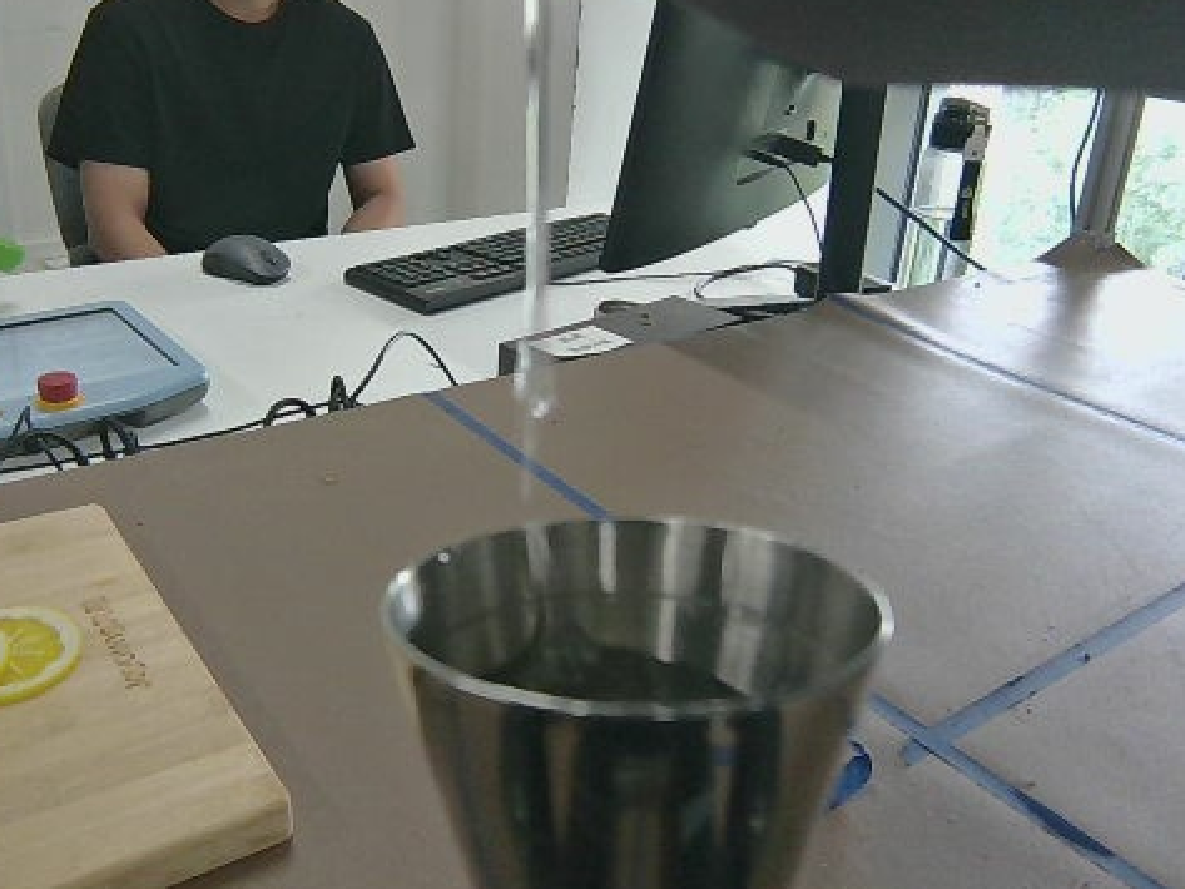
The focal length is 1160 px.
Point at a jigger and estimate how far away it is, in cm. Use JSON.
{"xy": [640, 727], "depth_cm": 16.2}
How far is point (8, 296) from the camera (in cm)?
119.5
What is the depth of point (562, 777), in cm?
16.5
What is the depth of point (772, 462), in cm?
70.3
